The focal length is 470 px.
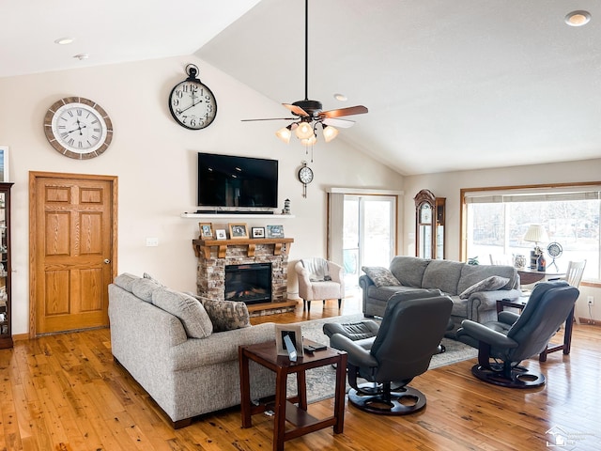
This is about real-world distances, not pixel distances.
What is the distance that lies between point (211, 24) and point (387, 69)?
2108mm

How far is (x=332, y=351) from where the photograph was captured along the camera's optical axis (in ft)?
10.8

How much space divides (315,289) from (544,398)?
3808 millimetres

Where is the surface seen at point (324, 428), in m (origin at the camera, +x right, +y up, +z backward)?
(0.17, -1.40, -3.25)

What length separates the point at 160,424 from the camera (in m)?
3.31

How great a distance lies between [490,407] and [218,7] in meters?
4.47

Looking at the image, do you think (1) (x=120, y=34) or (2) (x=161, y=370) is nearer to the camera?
(2) (x=161, y=370)

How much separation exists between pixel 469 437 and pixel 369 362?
31.8 inches

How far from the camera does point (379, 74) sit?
5.76 m

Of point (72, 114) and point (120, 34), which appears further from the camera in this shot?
point (72, 114)

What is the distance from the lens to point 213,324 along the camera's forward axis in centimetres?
359

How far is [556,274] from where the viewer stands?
20.4 feet

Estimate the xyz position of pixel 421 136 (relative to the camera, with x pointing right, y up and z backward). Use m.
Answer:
(1.85, 1.36, -7.20)

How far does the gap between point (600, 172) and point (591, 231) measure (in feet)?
2.73

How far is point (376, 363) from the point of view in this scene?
3.32 metres

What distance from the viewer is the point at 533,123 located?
5891mm

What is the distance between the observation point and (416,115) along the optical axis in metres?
6.58

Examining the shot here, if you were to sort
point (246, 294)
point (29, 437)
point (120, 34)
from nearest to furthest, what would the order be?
1. point (29, 437)
2. point (120, 34)
3. point (246, 294)

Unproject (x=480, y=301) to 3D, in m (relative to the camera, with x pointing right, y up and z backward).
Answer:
(2.06, -0.86, -5.38)

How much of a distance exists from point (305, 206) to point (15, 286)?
4304 mm

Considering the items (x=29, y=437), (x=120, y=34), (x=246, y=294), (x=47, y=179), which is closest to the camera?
(x=29, y=437)

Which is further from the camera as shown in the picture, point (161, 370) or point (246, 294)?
point (246, 294)

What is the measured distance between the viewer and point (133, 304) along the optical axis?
3969 millimetres
